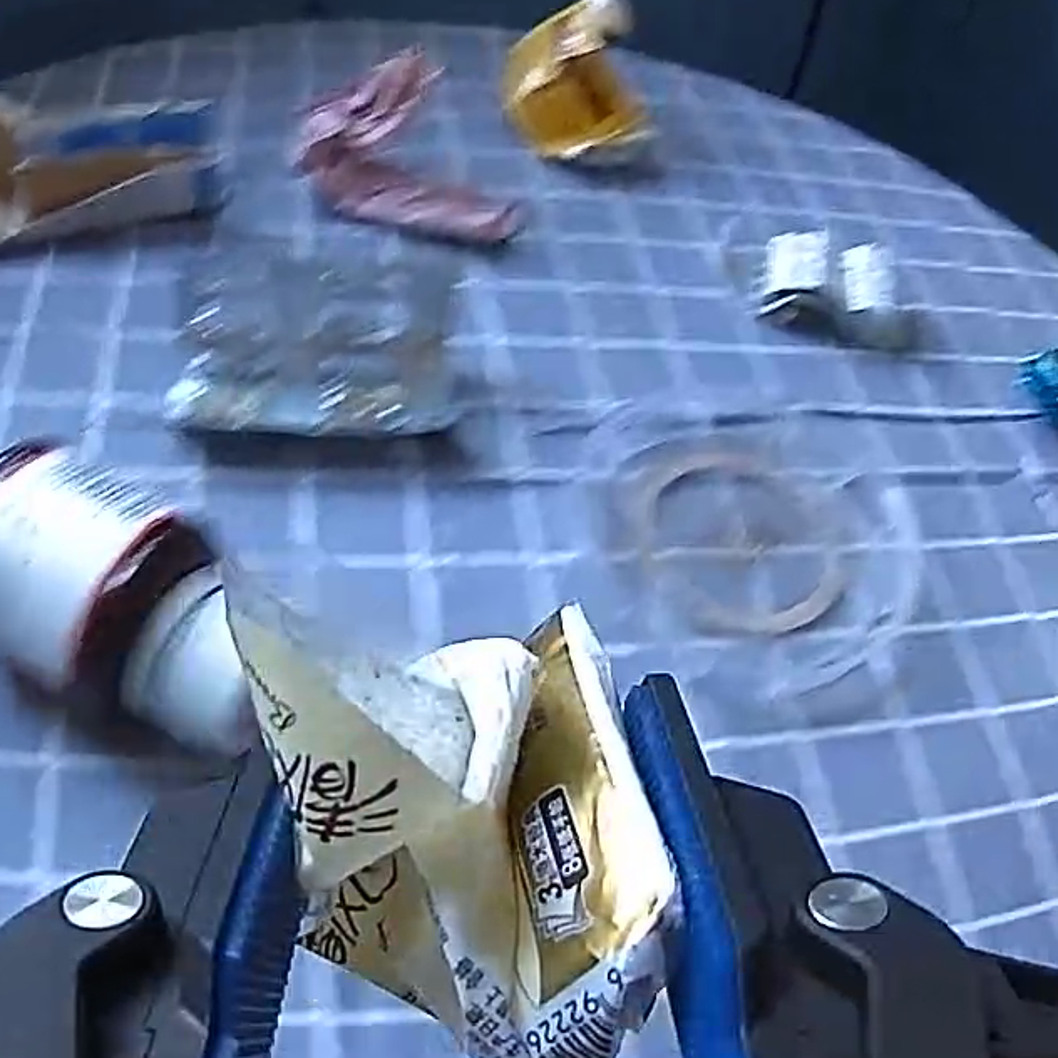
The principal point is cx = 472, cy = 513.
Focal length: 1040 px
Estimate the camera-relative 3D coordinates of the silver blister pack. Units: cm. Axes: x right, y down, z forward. -4.4, -3.3, 27.3
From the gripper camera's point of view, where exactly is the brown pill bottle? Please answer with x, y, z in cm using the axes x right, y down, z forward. -7.1, 1.8, 17.6
